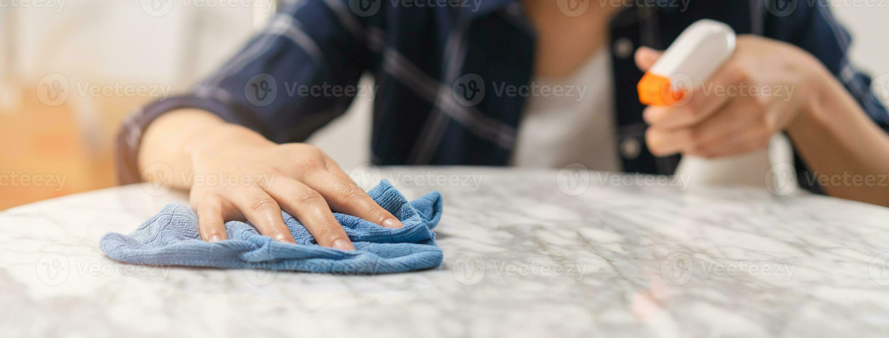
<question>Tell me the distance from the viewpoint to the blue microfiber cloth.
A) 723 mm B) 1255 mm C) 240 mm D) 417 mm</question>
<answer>D</answer>
